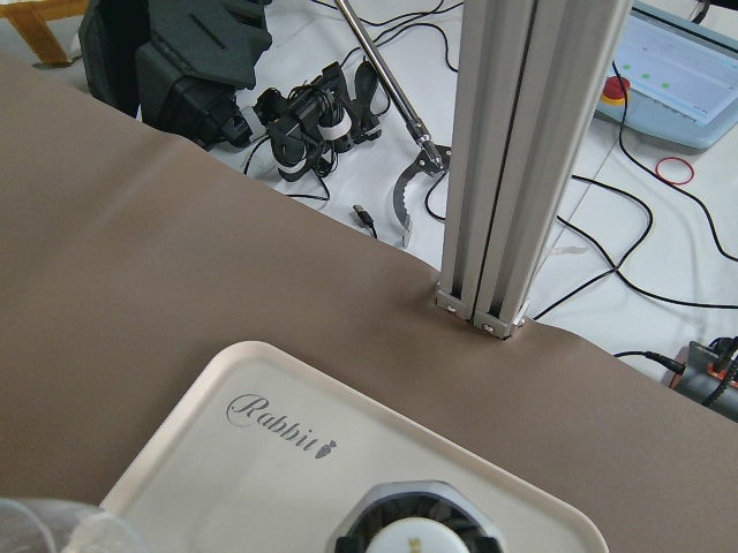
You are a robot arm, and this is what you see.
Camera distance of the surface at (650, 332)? Looks like 52.3 cm.
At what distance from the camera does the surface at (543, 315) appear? Its depth is about 54.1 cm.
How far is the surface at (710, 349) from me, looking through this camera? Roughly 50.1 cm from the viewpoint.
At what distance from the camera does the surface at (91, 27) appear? 63.1 cm.
